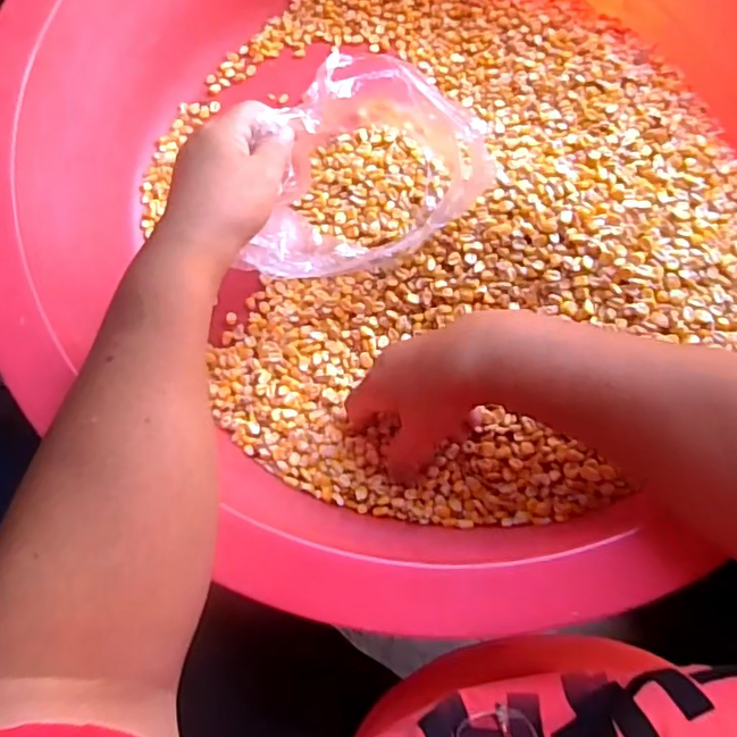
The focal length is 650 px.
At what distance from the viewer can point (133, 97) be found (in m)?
0.506

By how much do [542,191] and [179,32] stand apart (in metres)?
0.338

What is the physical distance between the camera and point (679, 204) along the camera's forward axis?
0.453 meters

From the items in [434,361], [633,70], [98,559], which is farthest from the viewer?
[633,70]

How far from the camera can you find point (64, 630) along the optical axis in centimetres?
27.2

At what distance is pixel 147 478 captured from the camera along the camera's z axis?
30.1cm

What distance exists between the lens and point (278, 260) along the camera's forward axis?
439mm

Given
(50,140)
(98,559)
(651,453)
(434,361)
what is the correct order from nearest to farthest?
1. (98,559)
2. (651,453)
3. (434,361)
4. (50,140)

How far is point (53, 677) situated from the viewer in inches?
10.52

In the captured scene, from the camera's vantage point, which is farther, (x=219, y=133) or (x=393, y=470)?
(x=393, y=470)

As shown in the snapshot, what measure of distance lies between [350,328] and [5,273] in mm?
246

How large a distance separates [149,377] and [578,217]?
0.316 m

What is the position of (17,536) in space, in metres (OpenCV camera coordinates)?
(-0.151, 0.069, 0.289)

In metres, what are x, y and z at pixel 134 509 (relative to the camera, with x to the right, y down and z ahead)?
(-0.103, 0.058, 0.294)

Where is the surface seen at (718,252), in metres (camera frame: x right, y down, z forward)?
(0.240, -0.083, 0.440)

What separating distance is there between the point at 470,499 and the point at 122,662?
0.768ft

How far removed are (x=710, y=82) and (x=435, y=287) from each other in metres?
0.284

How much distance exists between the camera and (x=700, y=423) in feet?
1.084

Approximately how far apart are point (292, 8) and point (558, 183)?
1.014 ft

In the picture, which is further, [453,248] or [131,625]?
[453,248]

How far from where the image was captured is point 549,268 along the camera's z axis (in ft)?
1.512

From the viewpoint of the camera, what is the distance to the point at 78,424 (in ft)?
1.011
